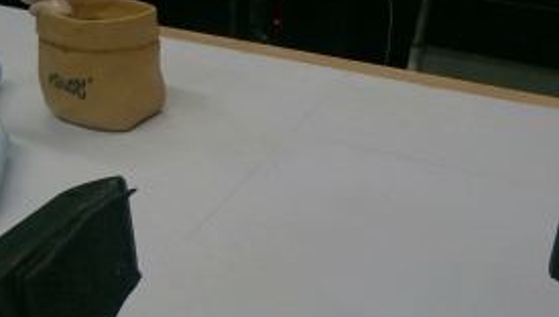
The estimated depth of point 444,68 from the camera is 64.5 inches.
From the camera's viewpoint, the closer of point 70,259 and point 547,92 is point 70,259.
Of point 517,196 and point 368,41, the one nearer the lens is point 517,196.
